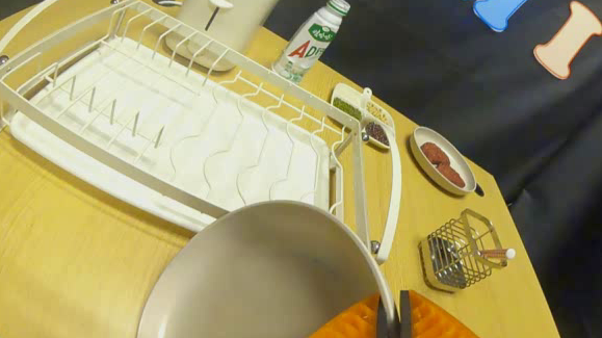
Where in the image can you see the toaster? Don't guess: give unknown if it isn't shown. unknown
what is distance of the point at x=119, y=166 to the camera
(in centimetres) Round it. approx. 24 cm
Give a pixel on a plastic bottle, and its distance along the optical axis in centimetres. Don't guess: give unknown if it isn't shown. x=311, y=40, 50 cm
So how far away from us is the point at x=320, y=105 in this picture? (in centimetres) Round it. approx. 45 cm
